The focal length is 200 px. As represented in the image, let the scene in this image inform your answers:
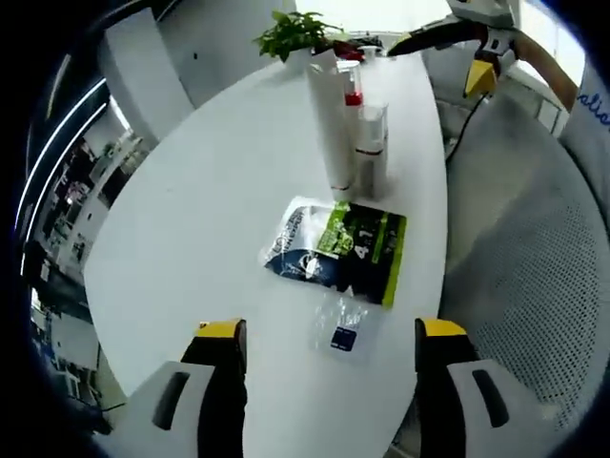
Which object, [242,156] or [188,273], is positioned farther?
[242,156]

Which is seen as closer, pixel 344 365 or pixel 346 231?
pixel 344 365

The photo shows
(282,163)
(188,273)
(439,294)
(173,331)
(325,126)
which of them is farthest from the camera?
(282,163)

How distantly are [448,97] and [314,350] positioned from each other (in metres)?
1.674

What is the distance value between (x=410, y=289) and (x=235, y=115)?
2.262 feet

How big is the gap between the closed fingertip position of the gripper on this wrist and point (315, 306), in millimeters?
86

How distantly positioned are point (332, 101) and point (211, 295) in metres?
0.264

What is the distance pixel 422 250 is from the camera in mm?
216

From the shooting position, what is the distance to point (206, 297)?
23.0cm

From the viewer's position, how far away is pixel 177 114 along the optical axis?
5.755ft

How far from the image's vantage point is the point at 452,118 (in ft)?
3.401

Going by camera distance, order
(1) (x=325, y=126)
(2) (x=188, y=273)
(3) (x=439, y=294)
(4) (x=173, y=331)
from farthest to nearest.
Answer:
(2) (x=188, y=273) → (4) (x=173, y=331) → (3) (x=439, y=294) → (1) (x=325, y=126)

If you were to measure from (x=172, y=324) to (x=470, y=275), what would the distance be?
410 millimetres

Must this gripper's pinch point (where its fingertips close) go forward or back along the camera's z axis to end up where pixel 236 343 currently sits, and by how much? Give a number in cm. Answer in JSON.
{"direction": "back", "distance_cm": 4.8}

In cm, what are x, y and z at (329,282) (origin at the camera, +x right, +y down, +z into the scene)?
(0.4, 5.0, 21.2)

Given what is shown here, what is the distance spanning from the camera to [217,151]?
1.391 ft

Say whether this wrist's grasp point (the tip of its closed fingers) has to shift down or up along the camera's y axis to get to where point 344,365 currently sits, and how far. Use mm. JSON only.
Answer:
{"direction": "down", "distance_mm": 78}

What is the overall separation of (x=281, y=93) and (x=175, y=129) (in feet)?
2.054

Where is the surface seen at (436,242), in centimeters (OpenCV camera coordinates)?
(13.3, 0.9, 21.7)

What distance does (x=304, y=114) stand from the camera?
43.1 cm

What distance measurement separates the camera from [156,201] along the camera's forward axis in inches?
15.04

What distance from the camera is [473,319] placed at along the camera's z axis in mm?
162

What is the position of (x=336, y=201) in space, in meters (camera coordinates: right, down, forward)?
(0.016, -0.045, 0.267)

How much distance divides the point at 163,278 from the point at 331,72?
376mm

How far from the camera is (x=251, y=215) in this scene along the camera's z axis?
0.286 metres

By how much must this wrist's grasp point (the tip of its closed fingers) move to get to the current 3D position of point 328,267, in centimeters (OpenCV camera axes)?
(0.6, -1.5, 9.6)

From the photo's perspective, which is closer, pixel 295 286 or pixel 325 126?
pixel 325 126
